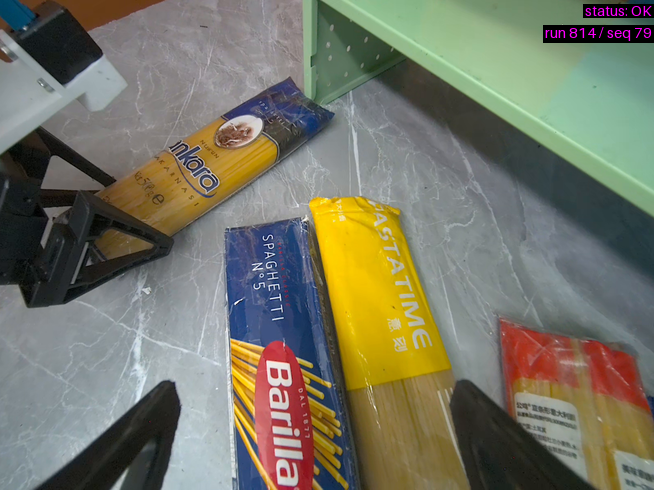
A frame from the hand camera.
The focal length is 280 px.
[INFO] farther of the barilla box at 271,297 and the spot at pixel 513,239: the spot at pixel 513,239
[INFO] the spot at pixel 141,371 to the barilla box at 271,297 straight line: 115mm
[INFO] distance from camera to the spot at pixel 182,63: 371mm
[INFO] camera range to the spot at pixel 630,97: 181mm
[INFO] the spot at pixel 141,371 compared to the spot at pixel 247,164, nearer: the spot at pixel 141,371
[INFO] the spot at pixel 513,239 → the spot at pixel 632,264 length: 113mm
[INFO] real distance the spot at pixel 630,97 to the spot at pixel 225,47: 443mm
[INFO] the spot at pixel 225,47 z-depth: 391mm
